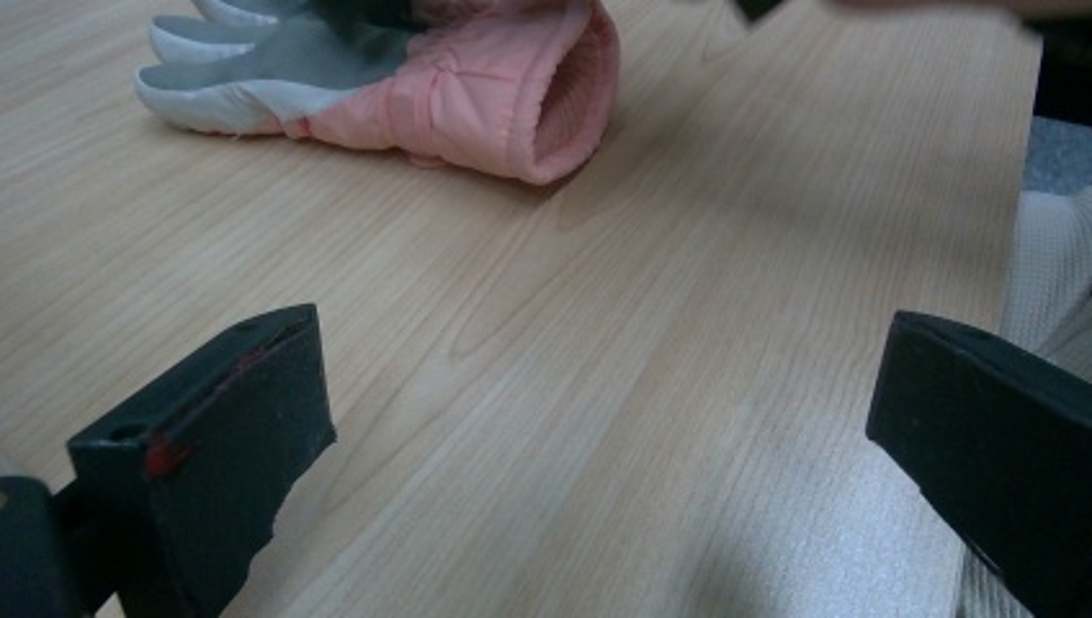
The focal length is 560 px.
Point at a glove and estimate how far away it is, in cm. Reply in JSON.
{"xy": [480, 93], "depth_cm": 17.5}
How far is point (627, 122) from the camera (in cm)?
22.6
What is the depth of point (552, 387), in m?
0.149
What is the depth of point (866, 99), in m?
0.229
